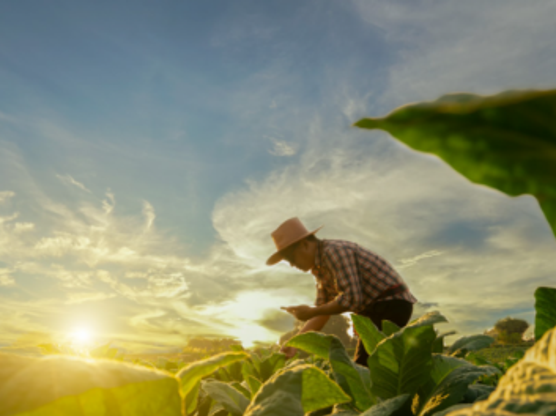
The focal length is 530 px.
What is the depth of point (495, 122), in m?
0.625
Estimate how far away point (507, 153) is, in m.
0.632
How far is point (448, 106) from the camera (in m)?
0.620
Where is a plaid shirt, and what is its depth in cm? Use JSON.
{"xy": [355, 276], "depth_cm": 268.7}
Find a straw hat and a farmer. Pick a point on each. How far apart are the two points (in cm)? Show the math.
Straw hat: pixel (289, 237), depth: about 318.2 cm
Farmer: pixel (342, 281), depth: about 268.2 cm
Difference in the image plane: about 31.6 cm
Depth difference = 318.2 - 268.2 = 50.0 cm
Distance = sqrt(difference in the image plane^2 + depth difference^2) = sqrt(31.6^2 + 50.0^2) = 59.1 cm
